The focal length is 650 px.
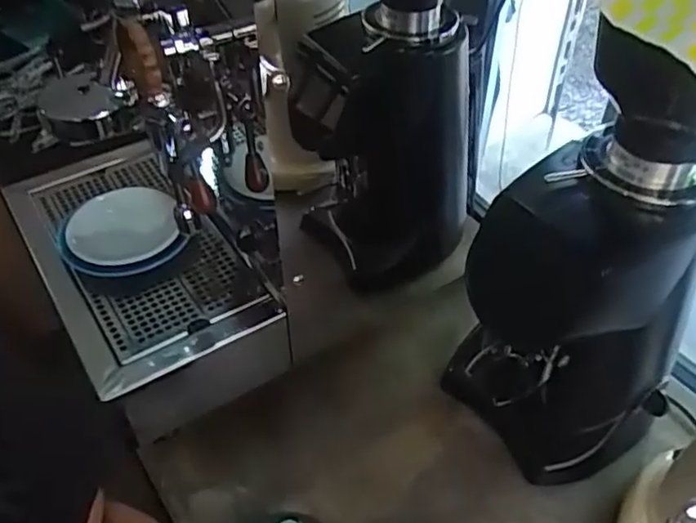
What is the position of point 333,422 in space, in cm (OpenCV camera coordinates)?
(-1.8, 19.7, 79.7)

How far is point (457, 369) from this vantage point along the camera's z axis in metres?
0.828

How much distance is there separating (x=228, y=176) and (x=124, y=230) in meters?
0.147

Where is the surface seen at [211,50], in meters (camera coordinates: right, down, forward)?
(-0.117, -0.180, 0.553)

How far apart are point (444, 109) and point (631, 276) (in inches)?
16.57

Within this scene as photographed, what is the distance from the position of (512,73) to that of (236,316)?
1272 mm

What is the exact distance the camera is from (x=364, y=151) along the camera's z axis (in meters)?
1.064

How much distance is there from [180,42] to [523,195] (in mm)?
327

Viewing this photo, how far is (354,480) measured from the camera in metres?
0.741

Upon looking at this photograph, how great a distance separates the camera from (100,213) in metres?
0.838

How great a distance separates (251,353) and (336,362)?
0.473 feet

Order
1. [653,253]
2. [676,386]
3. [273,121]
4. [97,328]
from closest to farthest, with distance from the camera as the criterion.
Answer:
1. [653,253]
2. [97,328]
3. [676,386]
4. [273,121]

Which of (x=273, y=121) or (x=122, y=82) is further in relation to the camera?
(x=273, y=121)

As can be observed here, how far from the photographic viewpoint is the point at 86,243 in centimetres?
79.6

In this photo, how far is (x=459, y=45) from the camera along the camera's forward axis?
0.772 metres

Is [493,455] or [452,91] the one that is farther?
[452,91]

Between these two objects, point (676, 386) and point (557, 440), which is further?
point (676, 386)

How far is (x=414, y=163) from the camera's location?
3.464ft

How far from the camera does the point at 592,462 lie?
72.4 centimetres

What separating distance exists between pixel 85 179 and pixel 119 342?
0.338 m

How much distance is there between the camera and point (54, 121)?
0.676m

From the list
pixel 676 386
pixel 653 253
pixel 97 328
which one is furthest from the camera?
pixel 676 386

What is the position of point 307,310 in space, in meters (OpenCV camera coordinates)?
(-0.056, 0.067, 0.895)
